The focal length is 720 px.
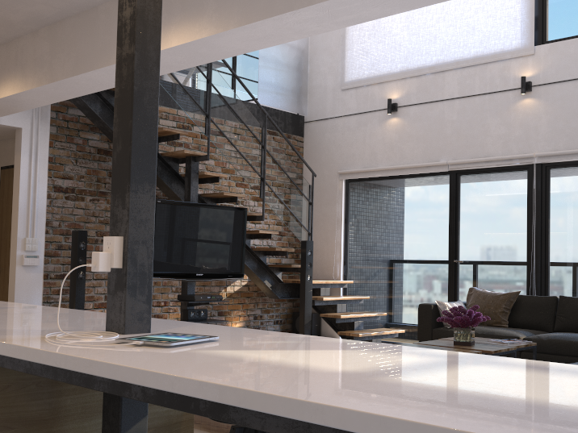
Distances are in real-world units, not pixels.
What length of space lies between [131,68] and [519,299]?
5.64m

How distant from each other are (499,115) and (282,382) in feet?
22.9

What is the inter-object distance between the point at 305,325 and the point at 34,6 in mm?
4484

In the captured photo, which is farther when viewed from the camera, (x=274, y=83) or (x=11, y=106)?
(x=274, y=83)

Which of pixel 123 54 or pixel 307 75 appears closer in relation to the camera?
pixel 123 54

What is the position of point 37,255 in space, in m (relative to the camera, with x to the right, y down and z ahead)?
(-2.39, 0.37, 6.89)

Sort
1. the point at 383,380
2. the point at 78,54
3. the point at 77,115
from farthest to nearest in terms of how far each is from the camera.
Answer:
the point at 77,115 > the point at 78,54 > the point at 383,380

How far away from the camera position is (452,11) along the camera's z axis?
325 inches

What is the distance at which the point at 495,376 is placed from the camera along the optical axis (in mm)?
1473

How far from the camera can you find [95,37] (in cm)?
495

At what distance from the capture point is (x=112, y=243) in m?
2.17

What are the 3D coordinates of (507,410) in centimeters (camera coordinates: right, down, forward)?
(35, 31, 112)

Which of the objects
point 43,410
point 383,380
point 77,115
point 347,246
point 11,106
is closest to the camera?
point 383,380

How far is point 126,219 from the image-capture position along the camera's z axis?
2.19 meters

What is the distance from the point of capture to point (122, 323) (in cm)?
217

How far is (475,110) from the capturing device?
7976mm

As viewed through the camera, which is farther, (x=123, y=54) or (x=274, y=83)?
(x=274, y=83)

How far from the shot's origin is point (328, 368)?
1531mm

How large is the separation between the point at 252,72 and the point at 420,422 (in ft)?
27.8

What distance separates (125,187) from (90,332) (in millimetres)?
457

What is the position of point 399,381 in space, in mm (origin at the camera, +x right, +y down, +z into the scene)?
(215, 321, 1378)

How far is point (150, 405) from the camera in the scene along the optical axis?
96.9 inches

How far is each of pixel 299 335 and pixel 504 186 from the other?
6028 mm
